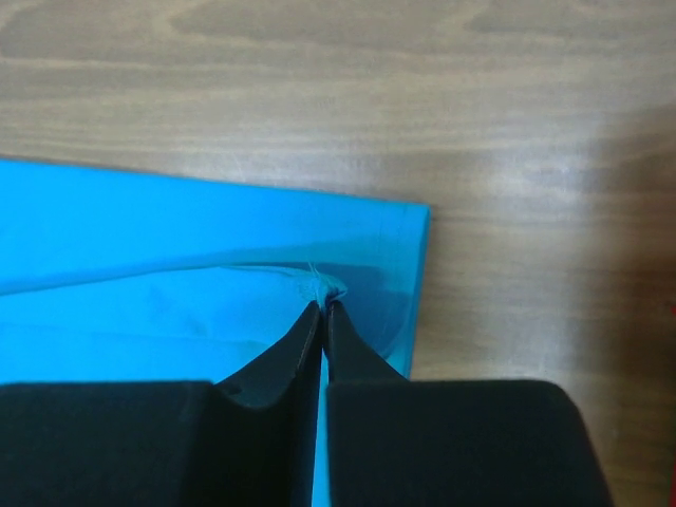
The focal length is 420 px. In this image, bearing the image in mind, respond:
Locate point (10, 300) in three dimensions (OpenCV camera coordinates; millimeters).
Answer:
(-181, 25, 225)

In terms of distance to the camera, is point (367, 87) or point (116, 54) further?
point (116, 54)

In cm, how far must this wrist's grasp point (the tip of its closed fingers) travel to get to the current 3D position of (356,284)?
3.6

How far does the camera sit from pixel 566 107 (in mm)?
155

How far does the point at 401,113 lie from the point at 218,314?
0.125m

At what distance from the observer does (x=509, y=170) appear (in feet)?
0.535

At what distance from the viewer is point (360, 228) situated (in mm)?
178

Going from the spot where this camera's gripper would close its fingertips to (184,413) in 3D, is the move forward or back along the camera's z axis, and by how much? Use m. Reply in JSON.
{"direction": "back", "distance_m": 0.117}

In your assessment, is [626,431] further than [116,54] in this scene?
No

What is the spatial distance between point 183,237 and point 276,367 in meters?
0.133

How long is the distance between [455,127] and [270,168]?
0.082 m

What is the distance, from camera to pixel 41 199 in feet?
0.714

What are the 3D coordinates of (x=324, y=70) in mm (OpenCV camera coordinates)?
(-7, -79, 175)

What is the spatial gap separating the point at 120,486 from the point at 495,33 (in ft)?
0.590

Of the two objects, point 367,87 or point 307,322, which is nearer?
point 307,322

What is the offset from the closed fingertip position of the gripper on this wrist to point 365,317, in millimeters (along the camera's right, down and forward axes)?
(17, 7, 33)

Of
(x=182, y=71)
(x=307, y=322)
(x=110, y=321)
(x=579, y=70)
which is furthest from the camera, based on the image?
(x=110, y=321)

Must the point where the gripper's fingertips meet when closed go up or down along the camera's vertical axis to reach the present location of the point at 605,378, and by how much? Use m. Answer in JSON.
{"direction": "down", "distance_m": 0.030}

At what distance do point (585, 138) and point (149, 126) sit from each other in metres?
0.191

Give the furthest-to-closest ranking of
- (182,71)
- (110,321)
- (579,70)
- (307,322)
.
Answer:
(110,321) > (182,71) > (579,70) > (307,322)

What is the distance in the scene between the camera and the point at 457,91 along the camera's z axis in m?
0.164

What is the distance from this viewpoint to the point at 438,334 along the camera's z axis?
180mm

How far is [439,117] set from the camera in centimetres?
16.7

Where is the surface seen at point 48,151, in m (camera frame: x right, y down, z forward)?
(-0.155, -0.055, 0.217)

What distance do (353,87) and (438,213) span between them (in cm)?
6.4

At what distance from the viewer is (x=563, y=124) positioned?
156 millimetres

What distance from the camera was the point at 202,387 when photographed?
3.5 cm
